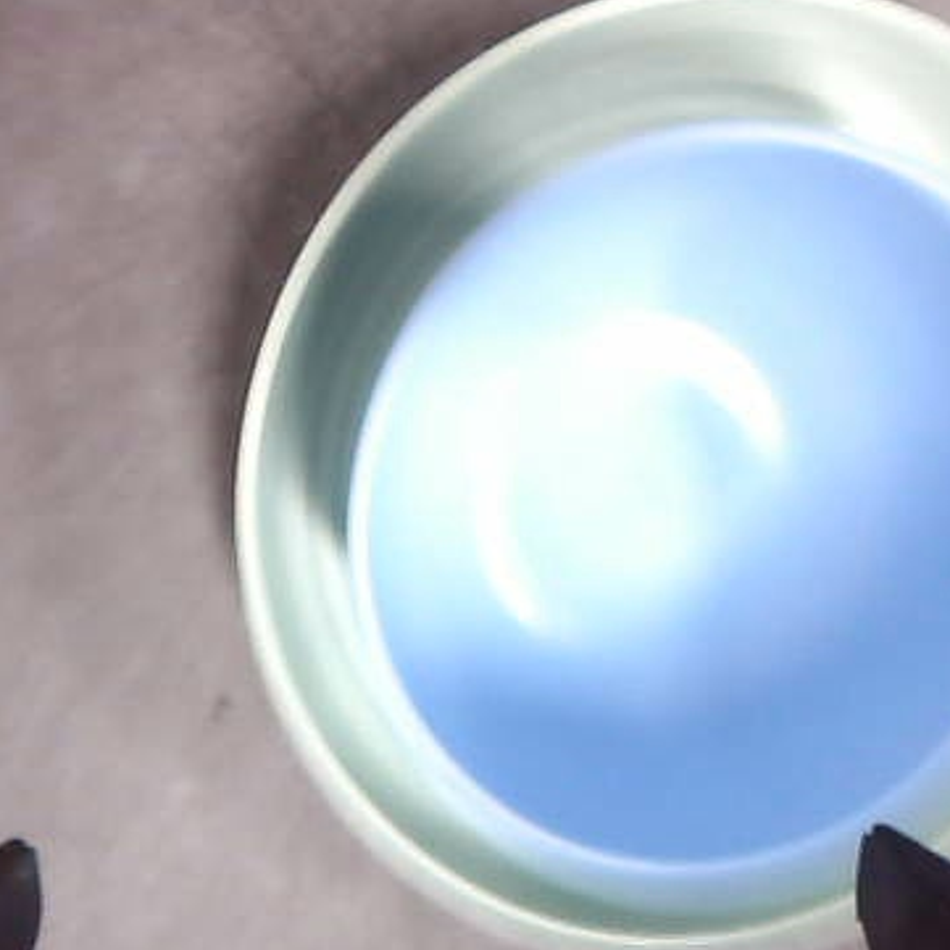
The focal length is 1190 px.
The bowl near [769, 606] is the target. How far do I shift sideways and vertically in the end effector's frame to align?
Move the gripper 0.068 metres right and 0.027 metres down.

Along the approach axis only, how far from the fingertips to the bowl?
The bowl: 0.140 metres.

